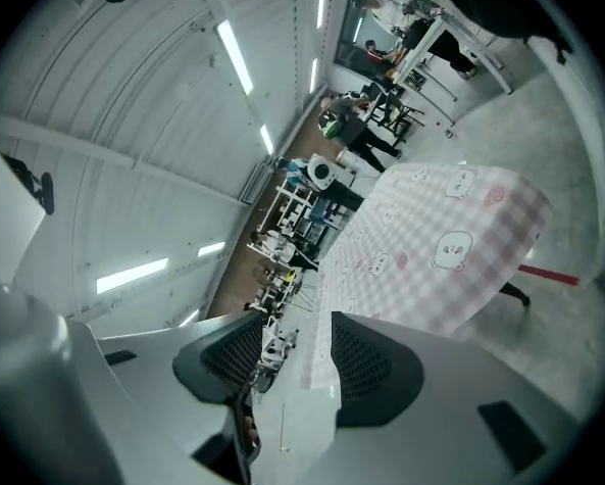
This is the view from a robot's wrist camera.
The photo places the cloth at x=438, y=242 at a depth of 25.1 cm.
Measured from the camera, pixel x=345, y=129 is 186.6 cm away.
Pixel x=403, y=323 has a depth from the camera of 24.6 cm.
